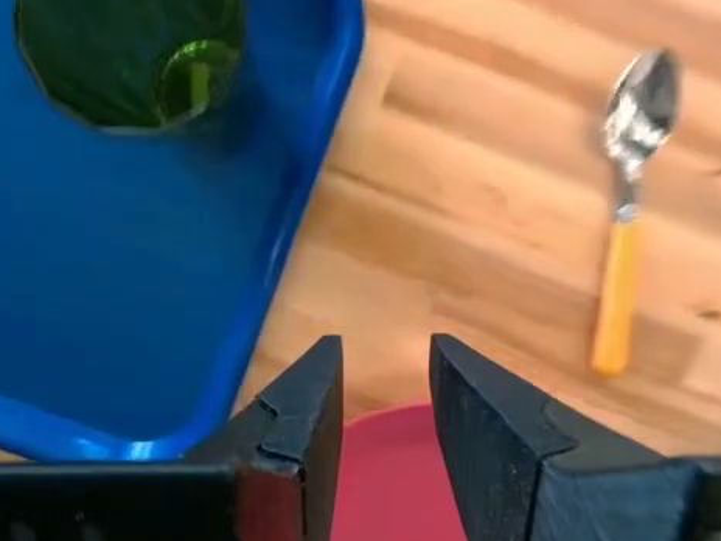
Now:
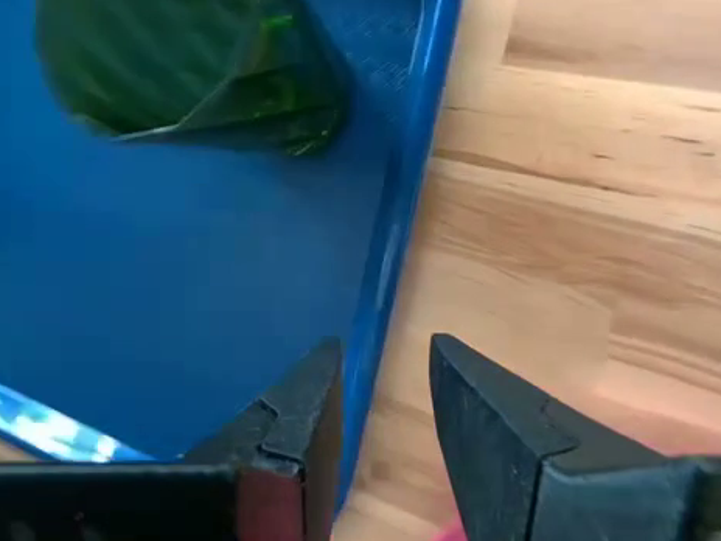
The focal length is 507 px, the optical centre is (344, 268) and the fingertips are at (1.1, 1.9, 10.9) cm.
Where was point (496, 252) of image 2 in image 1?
[354, 248]
